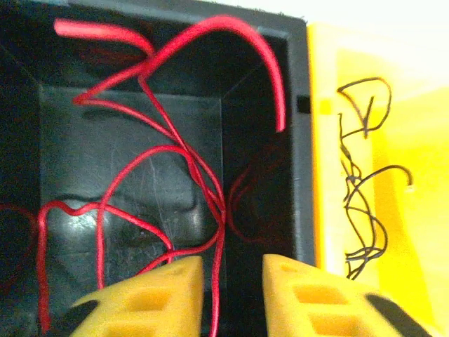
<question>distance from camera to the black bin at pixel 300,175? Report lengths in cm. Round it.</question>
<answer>10 centimeters</answer>
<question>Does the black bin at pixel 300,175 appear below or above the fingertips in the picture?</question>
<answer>above</answer>
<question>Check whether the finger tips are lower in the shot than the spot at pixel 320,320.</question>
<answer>no</answer>
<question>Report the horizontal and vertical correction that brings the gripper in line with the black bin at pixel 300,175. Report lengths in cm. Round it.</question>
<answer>right: 2 centimeters / up: 3 centimeters</answer>
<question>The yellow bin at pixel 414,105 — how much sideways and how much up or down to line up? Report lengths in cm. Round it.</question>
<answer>right: 12 centimeters / up: 3 centimeters</answer>
